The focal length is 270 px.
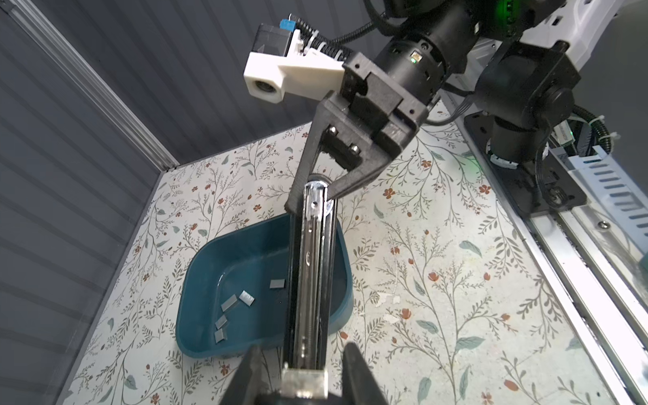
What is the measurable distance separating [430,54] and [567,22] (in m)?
0.176

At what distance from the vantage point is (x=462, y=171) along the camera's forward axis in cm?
43.8

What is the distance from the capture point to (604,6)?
11.11 inches

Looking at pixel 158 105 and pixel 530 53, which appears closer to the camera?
pixel 530 53

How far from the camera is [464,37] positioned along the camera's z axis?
227 mm

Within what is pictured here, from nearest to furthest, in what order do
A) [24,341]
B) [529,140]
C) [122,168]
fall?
[529,140]
[24,341]
[122,168]

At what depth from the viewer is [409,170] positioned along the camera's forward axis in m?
0.468

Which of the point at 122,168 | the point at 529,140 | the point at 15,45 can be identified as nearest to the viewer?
the point at 529,140

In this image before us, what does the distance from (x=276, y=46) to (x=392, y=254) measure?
287 mm

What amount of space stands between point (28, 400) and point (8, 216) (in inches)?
11.24

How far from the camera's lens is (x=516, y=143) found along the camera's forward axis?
1.223ft

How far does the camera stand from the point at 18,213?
16.95 inches

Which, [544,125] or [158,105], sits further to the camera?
[158,105]

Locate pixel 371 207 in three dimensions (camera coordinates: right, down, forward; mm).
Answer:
(74, 8, 450)

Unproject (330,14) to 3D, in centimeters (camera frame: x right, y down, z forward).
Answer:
(1.1, -34.7, 54.6)

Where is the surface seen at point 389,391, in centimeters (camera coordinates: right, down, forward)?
(6.9, 19.0, 30.0)

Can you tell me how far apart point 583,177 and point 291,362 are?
42.5 centimetres

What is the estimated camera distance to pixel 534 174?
38.1cm

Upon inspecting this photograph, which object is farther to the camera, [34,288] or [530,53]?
[34,288]

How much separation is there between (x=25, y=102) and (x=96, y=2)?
227 mm

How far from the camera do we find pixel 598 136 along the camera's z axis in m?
0.401

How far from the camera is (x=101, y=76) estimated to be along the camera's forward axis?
60.1cm

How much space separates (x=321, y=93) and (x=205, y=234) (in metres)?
0.412
